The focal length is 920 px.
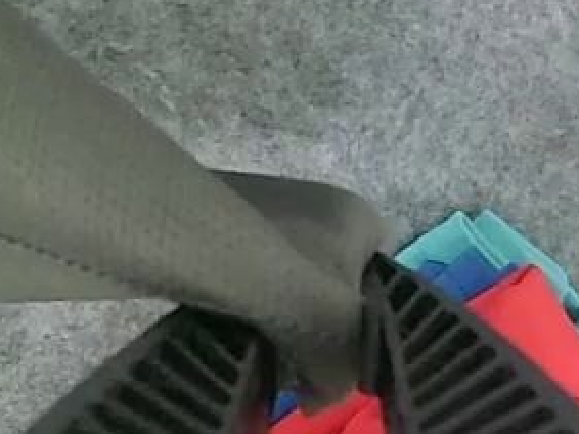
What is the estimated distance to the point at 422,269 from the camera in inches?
11.43

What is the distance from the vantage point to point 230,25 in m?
0.282

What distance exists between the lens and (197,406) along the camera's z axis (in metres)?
0.104

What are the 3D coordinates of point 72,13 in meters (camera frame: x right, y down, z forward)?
(-0.062, -0.059, 0.271)

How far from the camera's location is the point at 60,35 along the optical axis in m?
0.272

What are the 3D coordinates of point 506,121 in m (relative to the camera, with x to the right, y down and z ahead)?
(0.075, -0.032, 0.312)

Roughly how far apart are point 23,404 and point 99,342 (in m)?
0.027

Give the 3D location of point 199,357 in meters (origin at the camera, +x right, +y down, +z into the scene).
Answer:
(-0.010, 0.016, 0.113)

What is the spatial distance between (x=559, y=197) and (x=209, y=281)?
23.7 centimetres

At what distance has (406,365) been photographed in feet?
0.358

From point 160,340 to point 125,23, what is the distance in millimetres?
180

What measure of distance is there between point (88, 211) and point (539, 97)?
0.781 ft

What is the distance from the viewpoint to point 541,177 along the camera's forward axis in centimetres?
31.9

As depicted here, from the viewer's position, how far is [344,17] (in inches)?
11.43

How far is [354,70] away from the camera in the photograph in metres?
0.294

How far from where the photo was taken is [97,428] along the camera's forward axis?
98mm

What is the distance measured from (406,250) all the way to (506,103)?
0.208 ft
